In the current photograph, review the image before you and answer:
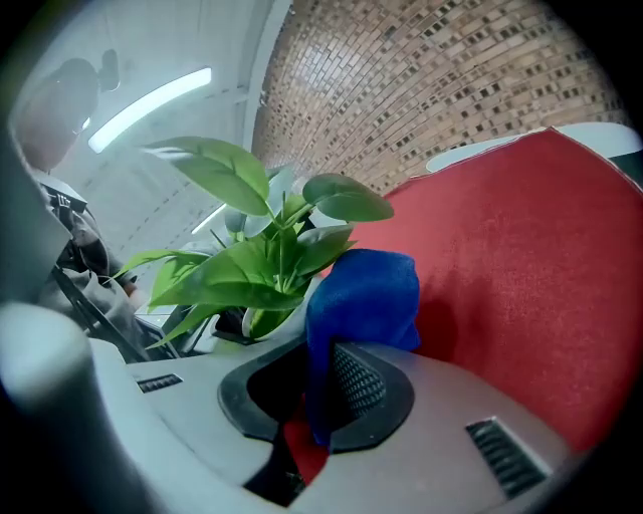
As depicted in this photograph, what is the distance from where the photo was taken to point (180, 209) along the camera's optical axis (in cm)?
292.0

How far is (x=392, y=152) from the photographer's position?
1.174 m

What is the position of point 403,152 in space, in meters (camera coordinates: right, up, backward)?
(0.748, 0.947, -1.106)

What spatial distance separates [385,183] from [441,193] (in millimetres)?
1450

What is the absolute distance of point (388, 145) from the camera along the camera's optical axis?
3.767 ft

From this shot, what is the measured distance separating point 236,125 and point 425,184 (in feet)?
11.778

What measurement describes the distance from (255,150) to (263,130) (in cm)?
63.3

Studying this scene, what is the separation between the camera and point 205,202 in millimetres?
3637

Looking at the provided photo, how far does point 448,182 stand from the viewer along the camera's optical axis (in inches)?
10.35

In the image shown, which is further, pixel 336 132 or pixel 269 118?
pixel 269 118

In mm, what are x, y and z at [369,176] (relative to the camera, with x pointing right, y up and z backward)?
(549, 907, -1536)

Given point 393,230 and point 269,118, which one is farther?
point 269,118

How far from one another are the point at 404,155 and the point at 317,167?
116.5 cm

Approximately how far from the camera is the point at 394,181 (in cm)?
137.8

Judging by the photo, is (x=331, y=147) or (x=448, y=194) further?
(x=331, y=147)

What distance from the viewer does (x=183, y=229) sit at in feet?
12.129

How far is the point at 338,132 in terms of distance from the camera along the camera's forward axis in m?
1.351
